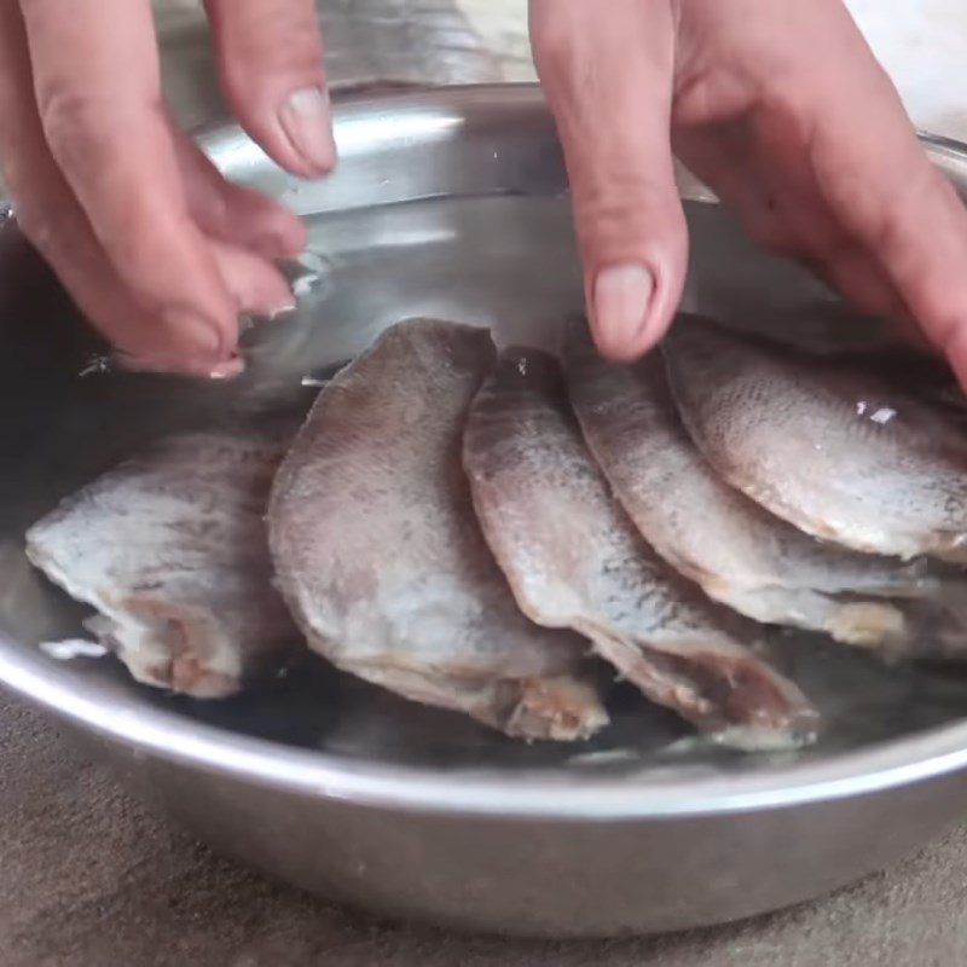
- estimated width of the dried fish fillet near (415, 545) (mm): 40
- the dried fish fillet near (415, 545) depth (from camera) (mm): 387
